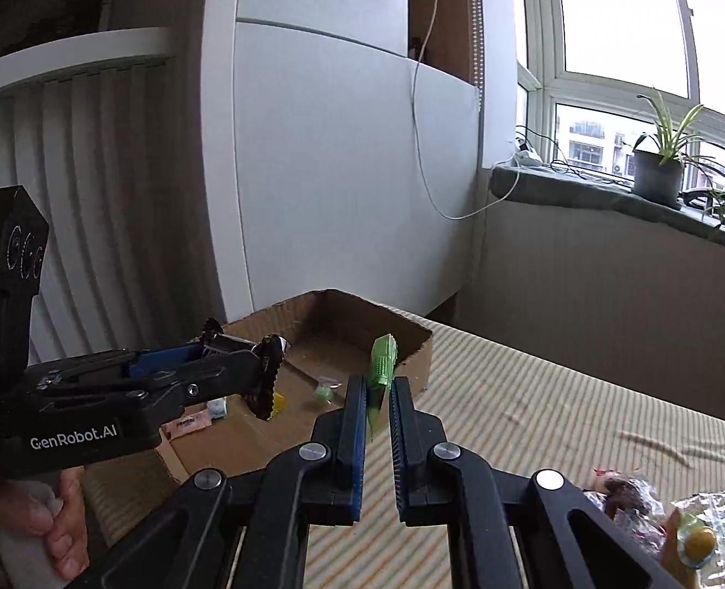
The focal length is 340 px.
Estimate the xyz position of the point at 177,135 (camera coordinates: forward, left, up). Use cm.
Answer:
(29.7, 20.2, 17.3)

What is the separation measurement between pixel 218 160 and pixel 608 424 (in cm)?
46.2

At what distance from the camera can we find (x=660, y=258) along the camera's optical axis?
492 mm

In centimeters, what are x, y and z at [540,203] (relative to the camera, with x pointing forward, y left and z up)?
(65.7, -39.4, 20.4)

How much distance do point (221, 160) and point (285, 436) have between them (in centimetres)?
25.9

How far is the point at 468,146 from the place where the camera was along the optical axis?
26.26 inches

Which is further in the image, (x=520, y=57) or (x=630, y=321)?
(x=520, y=57)

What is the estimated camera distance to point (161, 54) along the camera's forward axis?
0.221 meters

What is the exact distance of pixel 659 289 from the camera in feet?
1.669

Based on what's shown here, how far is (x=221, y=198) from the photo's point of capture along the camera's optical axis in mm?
296

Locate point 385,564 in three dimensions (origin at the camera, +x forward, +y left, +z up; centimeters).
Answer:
(16.6, -1.3, -17.4)

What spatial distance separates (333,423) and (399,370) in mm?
171

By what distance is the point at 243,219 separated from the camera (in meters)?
0.330

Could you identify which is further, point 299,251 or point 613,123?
point 613,123

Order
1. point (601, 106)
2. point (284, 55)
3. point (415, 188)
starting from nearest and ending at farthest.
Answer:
1. point (284, 55)
2. point (415, 188)
3. point (601, 106)

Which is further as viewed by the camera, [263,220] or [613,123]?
[613,123]

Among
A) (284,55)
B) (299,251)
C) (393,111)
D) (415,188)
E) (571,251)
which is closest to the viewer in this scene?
(284,55)

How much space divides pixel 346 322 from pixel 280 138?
0.224m

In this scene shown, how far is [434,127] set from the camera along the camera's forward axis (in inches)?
21.65

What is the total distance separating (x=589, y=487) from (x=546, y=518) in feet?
0.777

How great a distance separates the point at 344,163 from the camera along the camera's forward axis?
0.418 metres

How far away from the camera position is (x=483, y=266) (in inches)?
31.70

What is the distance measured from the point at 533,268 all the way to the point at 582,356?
0.816 feet
